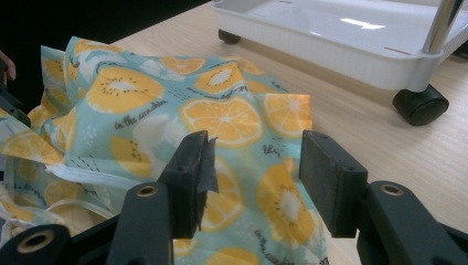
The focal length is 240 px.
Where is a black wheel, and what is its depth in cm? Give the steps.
Position in the image: (419, 105)
Edges: (406, 89), (434, 118)
Span in pixels = sqrt((434 - 406)^2 + (118 - 89)^2) = 40 px
Actual span ≈ 3.8 cm
Distance from the camera = focal length * actual span / span in pixels = 240 * 3.8 / 40 = 22.8 cm
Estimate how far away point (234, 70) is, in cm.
19.7
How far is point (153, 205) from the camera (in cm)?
6.1
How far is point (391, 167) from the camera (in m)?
0.210
